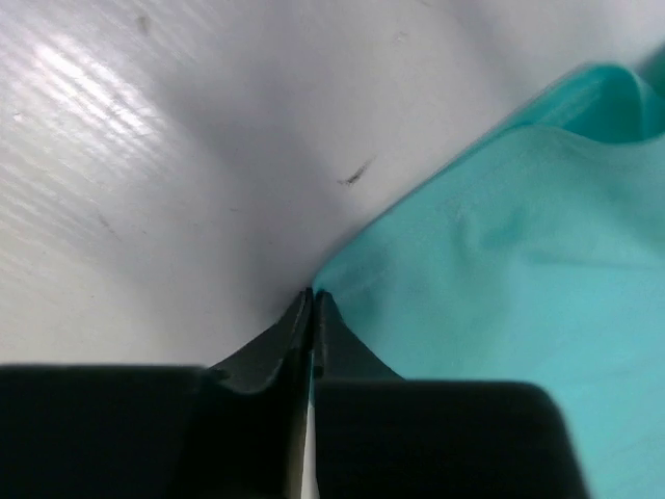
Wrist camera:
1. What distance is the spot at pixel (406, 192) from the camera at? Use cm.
Its depth is about 13.7 cm.
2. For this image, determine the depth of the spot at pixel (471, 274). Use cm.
Its depth is about 15.8 cm.
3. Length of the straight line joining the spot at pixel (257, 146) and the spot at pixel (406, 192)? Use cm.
~5.2 cm
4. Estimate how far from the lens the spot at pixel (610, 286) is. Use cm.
17.6 cm or so.
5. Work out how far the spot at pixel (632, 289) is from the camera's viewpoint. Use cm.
It's 17.9 cm away.
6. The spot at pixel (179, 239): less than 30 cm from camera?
Yes.
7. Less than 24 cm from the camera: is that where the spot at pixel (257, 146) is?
Yes.
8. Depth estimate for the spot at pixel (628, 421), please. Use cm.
23.8 cm from the camera.
